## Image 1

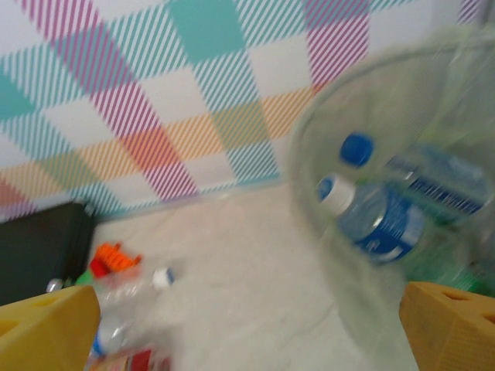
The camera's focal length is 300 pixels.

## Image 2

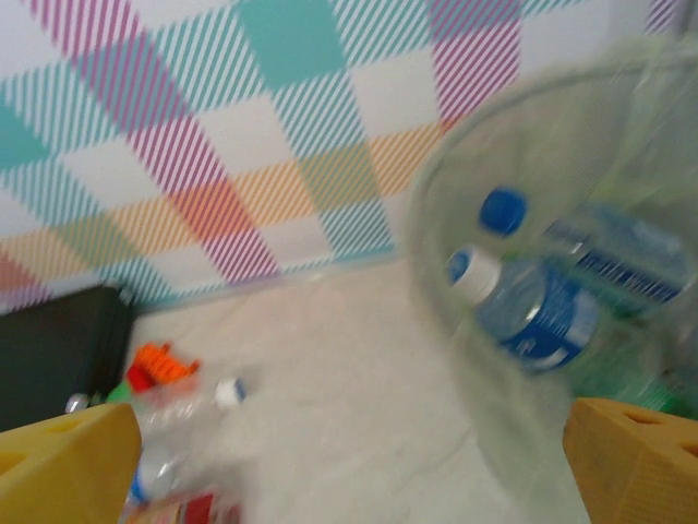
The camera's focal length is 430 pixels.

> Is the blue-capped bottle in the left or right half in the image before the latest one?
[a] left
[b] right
[b]
